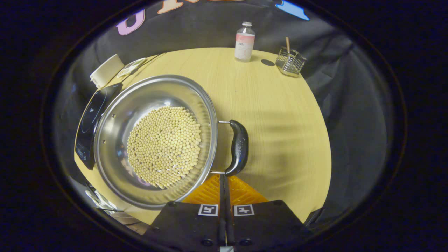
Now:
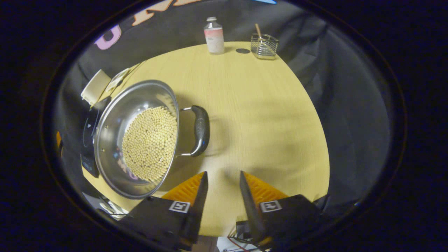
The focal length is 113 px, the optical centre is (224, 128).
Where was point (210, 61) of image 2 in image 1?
[235, 67]
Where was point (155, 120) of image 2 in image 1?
[173, 121]
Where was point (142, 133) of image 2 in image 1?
[155, 133]
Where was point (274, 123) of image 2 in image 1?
[291, 139]
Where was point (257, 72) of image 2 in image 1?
[280, 87]
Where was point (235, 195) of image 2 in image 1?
hidden
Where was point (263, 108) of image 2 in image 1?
[283, 124]
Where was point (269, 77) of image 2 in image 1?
[290, 94]
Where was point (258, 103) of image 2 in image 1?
[279, 119]
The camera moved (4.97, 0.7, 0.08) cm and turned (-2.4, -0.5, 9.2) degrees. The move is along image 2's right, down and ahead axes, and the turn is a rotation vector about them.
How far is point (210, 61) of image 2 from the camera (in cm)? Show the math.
Match in image 1: (235, 67)
Lens distortion: too large to triangulate
Depth ≈ 31.5 cm
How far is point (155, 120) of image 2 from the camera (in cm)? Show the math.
Match in image 1: (173, 121)
Lens distortion: too large to triangulate
Depth ≈ 22.7 cm
